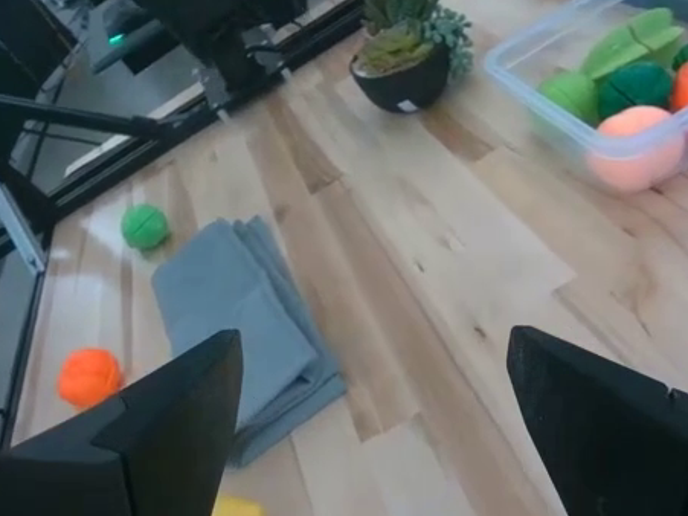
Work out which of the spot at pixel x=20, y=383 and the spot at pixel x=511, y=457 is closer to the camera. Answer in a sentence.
Of the spot at pixel x=20, y=383 and the spot at pixel x=511, y=457, the camera is closer to the spot at pixel x=511, y=457.
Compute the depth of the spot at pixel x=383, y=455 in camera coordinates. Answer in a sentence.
From the lens, the spot at pixel x=383, y=455 is about 30.5 cm away.
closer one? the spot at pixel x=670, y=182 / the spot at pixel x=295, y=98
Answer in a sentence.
Of the spot at pixel x=670, y=182 and the spot at pixel x=295, y=98, the camera is closer to the spot at pixel x=670, y=182.
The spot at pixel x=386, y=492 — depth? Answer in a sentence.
The spot at pixel x=386, y=492 is at a depth of 29.1 cm.
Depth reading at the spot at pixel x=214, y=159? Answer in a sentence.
Relative to the camera, the spot at pixel x=214, y=159 sits at a depth of 64.6 cm.
